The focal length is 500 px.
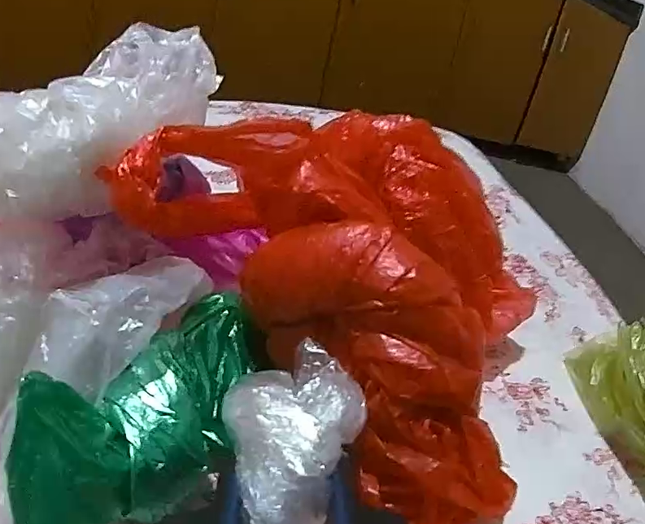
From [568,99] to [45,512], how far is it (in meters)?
2.10

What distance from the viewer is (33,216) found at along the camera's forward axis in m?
0.12

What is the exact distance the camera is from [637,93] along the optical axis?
5.270 feet

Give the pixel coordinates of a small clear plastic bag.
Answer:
(289,433)

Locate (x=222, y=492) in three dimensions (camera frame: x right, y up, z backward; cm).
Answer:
(-2.1, -4.7, -9.4)

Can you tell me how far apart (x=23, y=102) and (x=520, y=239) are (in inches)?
11.04

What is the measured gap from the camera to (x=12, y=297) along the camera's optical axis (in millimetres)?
119

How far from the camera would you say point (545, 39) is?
1.58 m

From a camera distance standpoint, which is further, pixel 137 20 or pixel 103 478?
pixel 137 20

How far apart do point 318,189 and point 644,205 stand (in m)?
1.92

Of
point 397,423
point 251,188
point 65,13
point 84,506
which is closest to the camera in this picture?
point 84,506

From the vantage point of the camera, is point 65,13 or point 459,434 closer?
point 459,434

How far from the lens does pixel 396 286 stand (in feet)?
0.41

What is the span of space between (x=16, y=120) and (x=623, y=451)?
25.5 centimetres

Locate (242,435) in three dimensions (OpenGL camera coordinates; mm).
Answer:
(-18, -39, -107)

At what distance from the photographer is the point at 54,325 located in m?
0.12

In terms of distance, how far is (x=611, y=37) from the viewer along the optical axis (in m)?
1.60

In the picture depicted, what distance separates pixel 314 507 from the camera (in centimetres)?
10.3
